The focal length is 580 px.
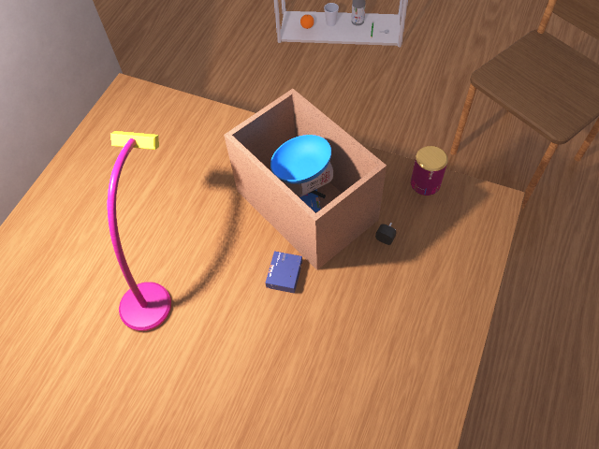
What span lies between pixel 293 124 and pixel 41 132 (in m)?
0.640

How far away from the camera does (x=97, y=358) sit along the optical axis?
48.84 inches

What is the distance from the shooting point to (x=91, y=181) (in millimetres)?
1485

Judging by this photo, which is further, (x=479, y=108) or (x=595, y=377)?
(x=479, y=108)

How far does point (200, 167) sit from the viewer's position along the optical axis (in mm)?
1492

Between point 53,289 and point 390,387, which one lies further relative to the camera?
point 53,289

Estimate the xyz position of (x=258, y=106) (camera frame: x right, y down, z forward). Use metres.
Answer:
(-0.196, -0.569, 2.769)

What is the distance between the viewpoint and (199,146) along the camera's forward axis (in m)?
1.529

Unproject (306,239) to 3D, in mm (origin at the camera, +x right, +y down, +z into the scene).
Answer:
(15, 34, 1254)

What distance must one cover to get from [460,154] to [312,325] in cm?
157.6

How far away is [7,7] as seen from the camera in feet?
4.067

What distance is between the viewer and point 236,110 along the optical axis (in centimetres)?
158.8

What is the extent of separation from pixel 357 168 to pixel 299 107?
202mm

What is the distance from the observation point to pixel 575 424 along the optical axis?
77.47 inches

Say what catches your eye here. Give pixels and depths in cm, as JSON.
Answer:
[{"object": "can", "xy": [429, 170], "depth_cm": 132.9}, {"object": "plug", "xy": [386, 234], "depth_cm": 131.9}, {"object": "box", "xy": [284, 272], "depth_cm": 129.7}, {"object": "bowl", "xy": [301, 159], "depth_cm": 130.3}]

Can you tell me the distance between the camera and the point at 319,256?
128.2 cm

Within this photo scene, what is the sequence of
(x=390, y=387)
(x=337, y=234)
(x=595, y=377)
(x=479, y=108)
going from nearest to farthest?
(x=390, y=387) < (x=337, y=234) < (x=595, y=377) < (x=479, y=108)

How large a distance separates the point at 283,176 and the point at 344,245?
223 mm
